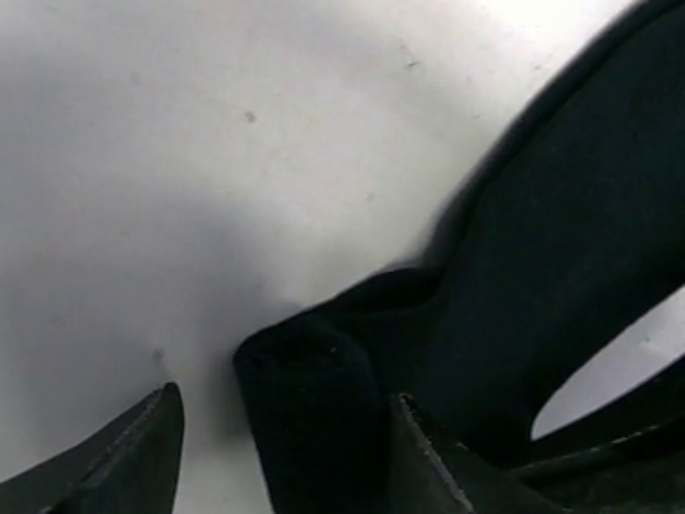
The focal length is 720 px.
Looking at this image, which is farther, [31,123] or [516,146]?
[516,146]

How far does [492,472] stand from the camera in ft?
0.322

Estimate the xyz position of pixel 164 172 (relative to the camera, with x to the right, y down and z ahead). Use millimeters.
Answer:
(-32, -15, 128)

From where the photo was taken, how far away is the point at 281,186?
0.143 meters

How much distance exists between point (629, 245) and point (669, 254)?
0.063 ft

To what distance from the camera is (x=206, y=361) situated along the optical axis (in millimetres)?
150

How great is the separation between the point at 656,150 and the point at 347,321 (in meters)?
0.098

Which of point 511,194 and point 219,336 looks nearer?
point 219,336

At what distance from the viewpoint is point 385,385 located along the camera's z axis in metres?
0.169

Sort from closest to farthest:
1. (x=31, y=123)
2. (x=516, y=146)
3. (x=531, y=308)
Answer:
1. (x=31, y=123)
2. (x=516, y=146)
3. (x=531, y=308)

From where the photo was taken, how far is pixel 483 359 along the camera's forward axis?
0.624 feet

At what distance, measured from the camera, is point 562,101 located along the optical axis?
174mm

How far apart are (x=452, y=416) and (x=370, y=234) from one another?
0.063 meters

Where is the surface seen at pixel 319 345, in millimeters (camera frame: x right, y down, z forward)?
(-5, 19, 151)

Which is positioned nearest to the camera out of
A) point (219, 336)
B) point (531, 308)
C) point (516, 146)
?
point (219, 336)

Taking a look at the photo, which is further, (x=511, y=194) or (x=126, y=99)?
(x=511, y=194)

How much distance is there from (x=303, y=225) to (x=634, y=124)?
0.093m

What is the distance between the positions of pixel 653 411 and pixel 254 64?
12.1cm

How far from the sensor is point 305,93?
137 mm

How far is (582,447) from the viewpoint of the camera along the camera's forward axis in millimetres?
171

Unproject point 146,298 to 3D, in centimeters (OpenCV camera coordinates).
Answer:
(-3.8, 0.8, 13.6)

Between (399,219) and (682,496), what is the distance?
0.085 meters

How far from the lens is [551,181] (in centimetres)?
17.9
